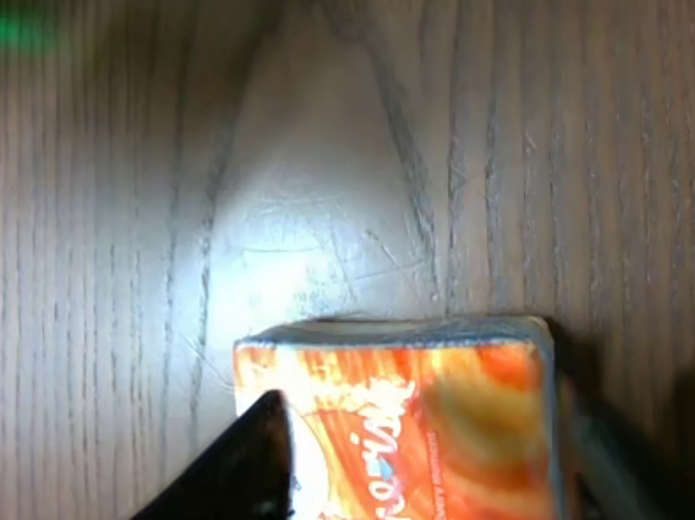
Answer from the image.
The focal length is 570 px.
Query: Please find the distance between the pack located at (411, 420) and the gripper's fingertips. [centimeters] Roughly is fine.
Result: 3
